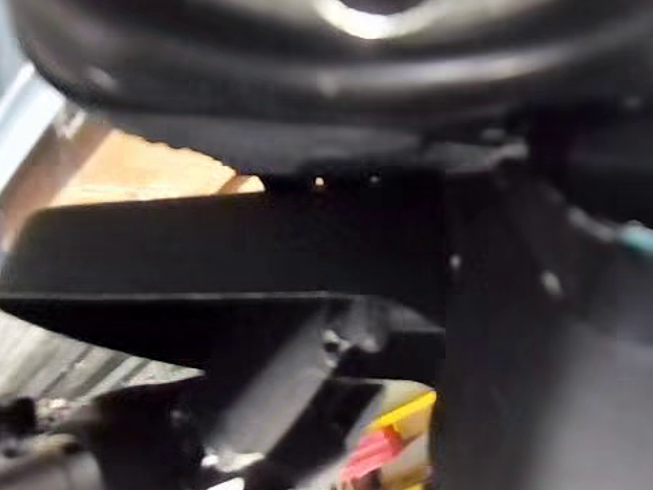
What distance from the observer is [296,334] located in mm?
142

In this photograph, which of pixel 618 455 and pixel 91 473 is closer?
pixel 618 455

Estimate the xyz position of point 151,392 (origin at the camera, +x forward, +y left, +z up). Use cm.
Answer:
(17.1, 7.0, -6.0)

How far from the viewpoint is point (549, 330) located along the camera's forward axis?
47mm

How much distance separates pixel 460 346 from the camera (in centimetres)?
6.8

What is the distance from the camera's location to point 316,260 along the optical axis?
10.8cm

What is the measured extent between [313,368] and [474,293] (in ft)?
0.301

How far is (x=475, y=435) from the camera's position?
0.206 feet

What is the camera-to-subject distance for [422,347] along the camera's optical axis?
0.699 ft

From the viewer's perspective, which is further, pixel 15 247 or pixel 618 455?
pixel 15 247

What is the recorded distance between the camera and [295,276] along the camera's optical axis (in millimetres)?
108

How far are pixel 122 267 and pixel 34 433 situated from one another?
3.50 inches

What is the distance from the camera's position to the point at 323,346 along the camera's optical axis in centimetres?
14.2

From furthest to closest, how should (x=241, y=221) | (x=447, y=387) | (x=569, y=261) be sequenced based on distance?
(x=241, y=221), (x=447, y=387), (x=569, y=261)

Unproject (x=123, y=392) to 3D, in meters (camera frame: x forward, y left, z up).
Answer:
(0.174, 0.082, -0.061)

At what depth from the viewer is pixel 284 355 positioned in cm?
14.2

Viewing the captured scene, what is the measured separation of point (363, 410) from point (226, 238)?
0.433 feet

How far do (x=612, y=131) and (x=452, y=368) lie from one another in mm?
46

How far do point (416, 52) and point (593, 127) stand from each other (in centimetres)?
2.4

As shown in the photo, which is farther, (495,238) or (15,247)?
(15,247)

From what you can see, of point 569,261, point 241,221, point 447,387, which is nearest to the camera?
point 569,261

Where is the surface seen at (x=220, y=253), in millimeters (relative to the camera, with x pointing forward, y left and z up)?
(115, 29, -3)

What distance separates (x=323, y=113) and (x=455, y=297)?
0.041m
